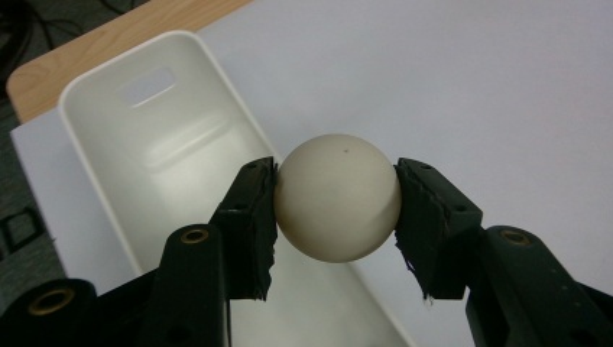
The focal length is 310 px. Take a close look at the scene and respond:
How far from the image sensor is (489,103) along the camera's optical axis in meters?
0.289

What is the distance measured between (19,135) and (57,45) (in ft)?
3.898

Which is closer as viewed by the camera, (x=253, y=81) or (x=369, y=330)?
(x=369, y=330)

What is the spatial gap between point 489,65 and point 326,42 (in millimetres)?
161

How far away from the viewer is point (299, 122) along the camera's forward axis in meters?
0.289

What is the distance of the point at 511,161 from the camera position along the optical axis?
0.884 ft

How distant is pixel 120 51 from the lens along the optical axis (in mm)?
355

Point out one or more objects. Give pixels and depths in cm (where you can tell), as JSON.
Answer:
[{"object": "bin", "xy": [155, 145], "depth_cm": 27.7}, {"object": "cream ball", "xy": [337, 198]}]

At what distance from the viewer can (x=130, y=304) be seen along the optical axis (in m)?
0.066

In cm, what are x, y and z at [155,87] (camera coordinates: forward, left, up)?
(30.7, 14.9, 8.5)

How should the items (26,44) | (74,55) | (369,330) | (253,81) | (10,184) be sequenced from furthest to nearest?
1. (26,44)
2. (10,184)
3. (74,55)
4. (253,81)
5. (369,330)

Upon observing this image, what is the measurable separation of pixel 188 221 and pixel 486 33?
0.338 metres

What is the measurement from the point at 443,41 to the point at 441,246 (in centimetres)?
30.3

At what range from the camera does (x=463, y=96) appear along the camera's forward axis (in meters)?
0.292

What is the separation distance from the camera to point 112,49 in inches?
14.03

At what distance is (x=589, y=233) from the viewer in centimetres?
24.7

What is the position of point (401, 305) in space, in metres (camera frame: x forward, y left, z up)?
(0.234, -0.071, -0.099)

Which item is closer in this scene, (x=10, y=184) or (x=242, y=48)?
(x=242, y=48)
